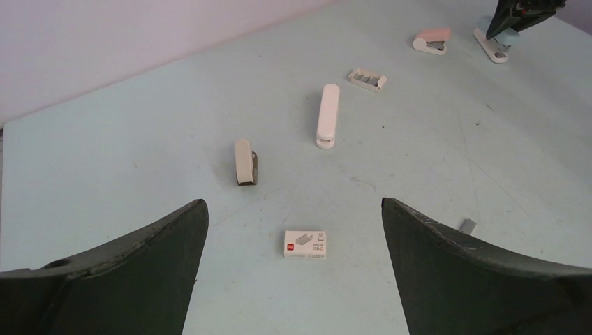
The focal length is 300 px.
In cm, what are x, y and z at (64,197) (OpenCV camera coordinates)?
(-36.6, 4.5, 46.7)

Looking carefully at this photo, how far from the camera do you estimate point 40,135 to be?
539mm

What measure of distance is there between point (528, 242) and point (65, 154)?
0.72m

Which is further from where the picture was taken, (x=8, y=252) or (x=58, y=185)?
(x=58, y=185)

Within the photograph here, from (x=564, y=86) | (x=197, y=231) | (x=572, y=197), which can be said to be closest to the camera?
(x=197, y=231)

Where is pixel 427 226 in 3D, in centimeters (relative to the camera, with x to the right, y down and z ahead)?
(4.4, 2.0, 10.2)

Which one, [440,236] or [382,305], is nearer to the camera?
[440,236]

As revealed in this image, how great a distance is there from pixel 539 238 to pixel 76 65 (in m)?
0.80

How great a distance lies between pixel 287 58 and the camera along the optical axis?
61.7 centimetres

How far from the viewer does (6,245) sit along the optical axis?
0.43 m

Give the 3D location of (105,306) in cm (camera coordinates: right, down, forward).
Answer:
(-4.5, 3.2, 7.0)

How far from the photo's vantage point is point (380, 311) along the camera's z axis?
1.167 feet

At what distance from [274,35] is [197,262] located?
62.5 centimetres

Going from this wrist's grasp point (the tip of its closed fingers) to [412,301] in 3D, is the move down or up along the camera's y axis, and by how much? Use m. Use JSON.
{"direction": "down", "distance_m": 0.031}

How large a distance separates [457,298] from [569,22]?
866 millimetres

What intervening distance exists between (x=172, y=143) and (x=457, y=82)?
52.4 centimetres

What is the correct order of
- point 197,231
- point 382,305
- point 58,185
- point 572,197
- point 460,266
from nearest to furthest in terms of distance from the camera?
point 460,266, point 197,231, point 382,305, point 572,197, point 58,185

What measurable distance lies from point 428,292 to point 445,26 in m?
0.71

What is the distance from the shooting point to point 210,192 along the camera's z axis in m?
0.46

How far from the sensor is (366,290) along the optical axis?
369 mm

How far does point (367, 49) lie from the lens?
0.62m

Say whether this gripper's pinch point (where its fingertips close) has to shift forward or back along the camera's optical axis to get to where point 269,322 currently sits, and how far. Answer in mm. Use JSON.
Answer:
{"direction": "forward", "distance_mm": 207}

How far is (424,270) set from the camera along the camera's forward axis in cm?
10.0

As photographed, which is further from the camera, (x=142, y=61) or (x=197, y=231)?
(x=142, y=61)

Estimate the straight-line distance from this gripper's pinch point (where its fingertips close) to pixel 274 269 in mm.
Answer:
267

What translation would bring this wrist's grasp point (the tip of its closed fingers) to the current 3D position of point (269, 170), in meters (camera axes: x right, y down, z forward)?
(-0.043, -0.015, 0.323)

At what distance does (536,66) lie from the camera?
0.56 meters
